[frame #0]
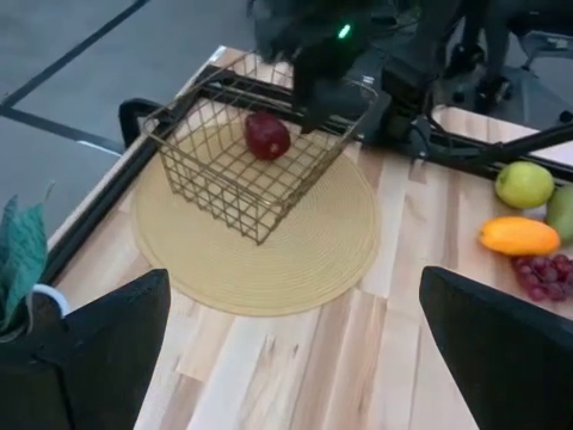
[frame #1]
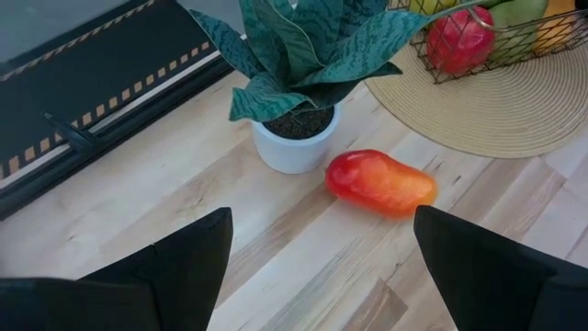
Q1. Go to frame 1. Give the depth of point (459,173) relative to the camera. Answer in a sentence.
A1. The camera is separated from point (459,173) by 36.7 cm.

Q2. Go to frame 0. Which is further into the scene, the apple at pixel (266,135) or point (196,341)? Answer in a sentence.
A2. Between the apple at pixel (266,135) and point (196,341), the more distant from the lens is the apple at pixel (266,135).

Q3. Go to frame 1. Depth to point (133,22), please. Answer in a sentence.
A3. The picture puts point (133,22) at a depth of 157.8 cm.

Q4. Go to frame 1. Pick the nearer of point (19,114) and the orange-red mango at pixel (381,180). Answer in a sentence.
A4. Between point (19,114) and the orange-red mango at pixel (381,180), the one closer to the camera is the orange-red mango at pixel (381,180).

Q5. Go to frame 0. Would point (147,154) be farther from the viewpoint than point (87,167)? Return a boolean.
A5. false

